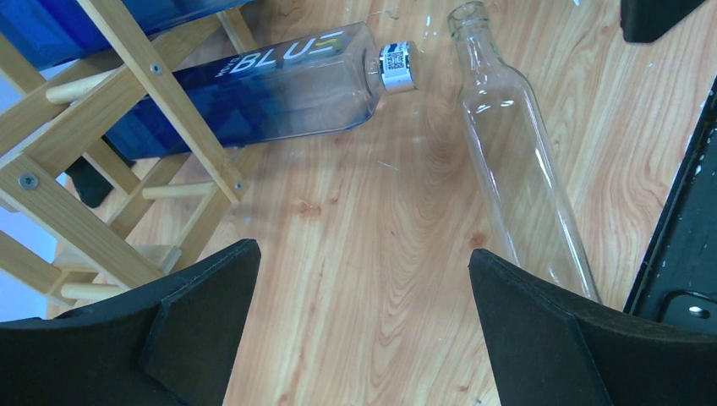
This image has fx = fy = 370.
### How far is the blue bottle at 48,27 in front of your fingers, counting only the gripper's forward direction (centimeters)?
19.2 cm forward.

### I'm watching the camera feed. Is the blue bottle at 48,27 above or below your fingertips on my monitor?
In the image, the blue bottle at 48,27 is above the fingertips.

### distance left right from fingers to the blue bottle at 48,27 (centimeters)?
About 24.1 cm left.

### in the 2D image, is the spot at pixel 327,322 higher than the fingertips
No.

